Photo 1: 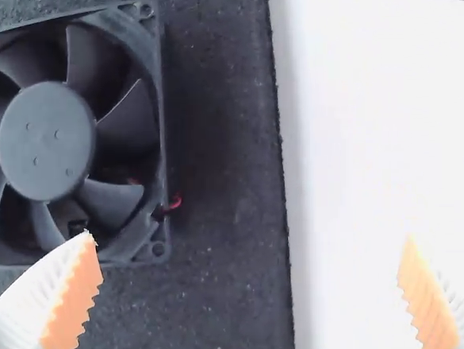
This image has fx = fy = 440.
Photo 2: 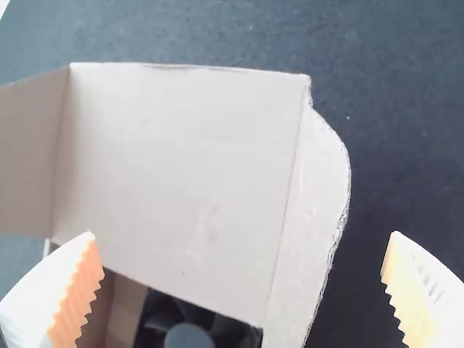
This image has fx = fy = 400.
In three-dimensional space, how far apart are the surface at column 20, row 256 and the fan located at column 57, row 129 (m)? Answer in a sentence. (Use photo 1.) The distance of the surface at column 20, row 256 from the fan located at column 57, row 129 is about 0.053 m.
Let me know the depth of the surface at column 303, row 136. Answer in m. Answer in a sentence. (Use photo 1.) Relative to the camera, the surface at column 303, row 136 sits at a depth of 0.188 m.
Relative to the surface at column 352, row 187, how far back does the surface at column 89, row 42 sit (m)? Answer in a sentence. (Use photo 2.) The range offset of the surface at column 89, row 42 beyond the surface at column 352, row 187 is 0.124 m.
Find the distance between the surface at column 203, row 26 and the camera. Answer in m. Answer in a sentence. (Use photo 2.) The surface at column 203, row 26 lies at roughly 0.352 m from the camera.
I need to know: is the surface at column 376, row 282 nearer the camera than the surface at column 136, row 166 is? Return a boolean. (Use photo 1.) false
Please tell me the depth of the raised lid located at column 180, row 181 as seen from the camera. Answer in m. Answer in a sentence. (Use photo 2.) The raised lid located at column 180, row 181 is at a depth of 0.203 m.
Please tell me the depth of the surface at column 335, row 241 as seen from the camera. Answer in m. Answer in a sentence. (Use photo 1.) The estimated depth of the surface at column 335, row 241 from the camera is 0.193 m.
